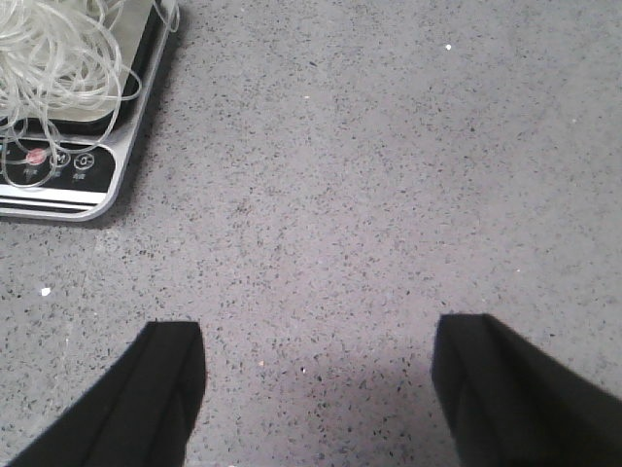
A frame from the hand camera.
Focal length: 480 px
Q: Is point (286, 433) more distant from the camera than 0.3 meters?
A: No.
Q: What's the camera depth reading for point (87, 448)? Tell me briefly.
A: About 0.08 meters.
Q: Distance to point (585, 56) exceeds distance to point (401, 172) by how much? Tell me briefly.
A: I'd say 0.06 meters.
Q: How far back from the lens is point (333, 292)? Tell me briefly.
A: Maybe 0.28 meters.
